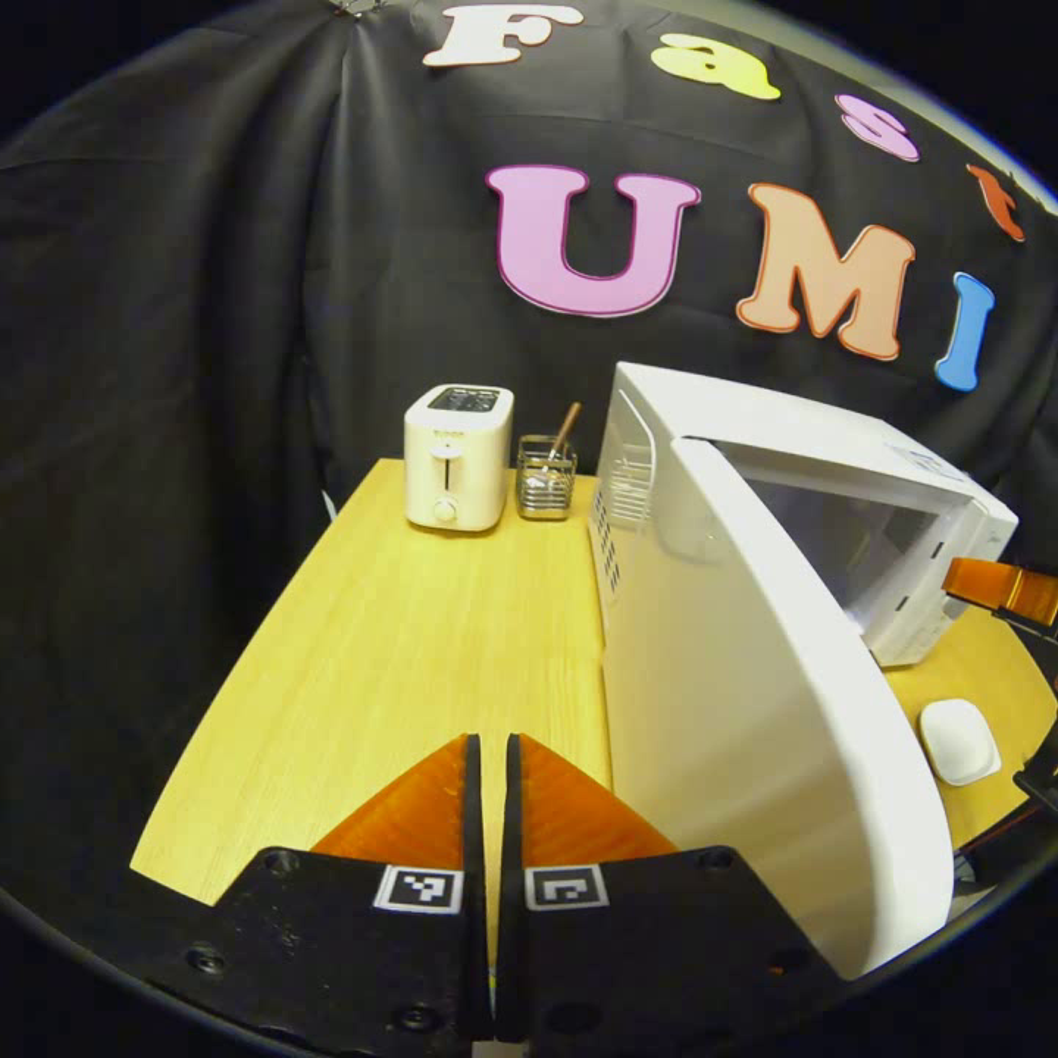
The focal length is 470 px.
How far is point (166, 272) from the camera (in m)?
0.348
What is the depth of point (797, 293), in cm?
52.4
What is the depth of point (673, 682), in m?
0.232
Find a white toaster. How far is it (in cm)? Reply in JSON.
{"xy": [457, 423], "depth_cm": 52.3}
